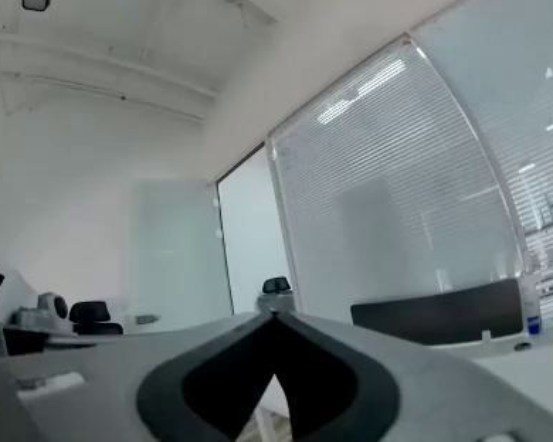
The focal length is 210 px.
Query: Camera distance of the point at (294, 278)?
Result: 1.44 meters
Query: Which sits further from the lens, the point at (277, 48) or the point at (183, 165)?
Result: the point at (183, 165)
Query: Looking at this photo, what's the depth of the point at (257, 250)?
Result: 2.13 meters
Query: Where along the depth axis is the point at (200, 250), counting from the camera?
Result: 2.05 meters
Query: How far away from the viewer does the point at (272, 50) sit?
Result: 1.65 meters
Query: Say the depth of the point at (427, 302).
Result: 0.81 meters
